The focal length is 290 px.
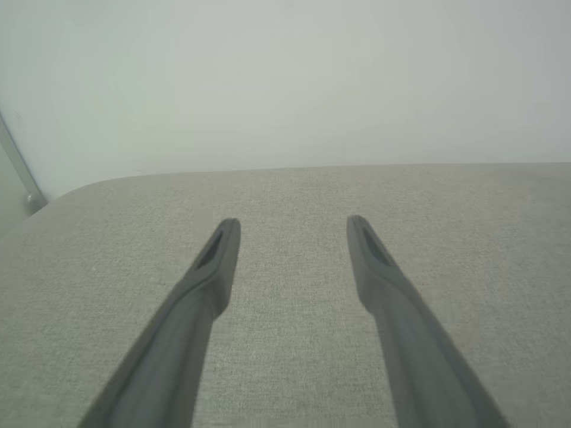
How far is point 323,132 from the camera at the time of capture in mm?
647

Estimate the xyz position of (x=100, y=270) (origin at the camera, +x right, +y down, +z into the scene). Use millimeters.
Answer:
(-182, 56, 298)

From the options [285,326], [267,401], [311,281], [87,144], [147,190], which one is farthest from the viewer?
[87,144]

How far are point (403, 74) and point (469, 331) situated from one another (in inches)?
21.03

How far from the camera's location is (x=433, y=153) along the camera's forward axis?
0.66 m

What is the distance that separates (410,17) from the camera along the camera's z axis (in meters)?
0.51

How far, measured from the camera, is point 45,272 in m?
0.31

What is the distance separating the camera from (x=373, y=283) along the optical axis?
0.257 feet

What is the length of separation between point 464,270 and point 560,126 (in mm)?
639

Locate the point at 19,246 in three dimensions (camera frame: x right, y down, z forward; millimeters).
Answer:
(-318, 40, 359)

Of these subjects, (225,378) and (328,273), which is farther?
(328,273)

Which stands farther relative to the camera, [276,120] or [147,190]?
[276,120]

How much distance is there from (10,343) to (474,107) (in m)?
0.80

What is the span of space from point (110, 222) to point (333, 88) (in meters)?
0.47

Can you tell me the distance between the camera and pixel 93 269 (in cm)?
30.1

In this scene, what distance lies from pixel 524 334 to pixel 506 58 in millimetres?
594

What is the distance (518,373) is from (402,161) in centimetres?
55.7

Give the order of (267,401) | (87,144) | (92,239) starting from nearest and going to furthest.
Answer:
1. (267,401)
2. (92,239)
3. (87,144)

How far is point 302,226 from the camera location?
13.06 inches

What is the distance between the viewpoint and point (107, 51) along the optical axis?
0.59 metres

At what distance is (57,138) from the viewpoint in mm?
703

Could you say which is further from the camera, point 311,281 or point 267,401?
point 311,281

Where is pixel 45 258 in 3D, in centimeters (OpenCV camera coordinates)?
(-26.0, 4.9, 32.7)
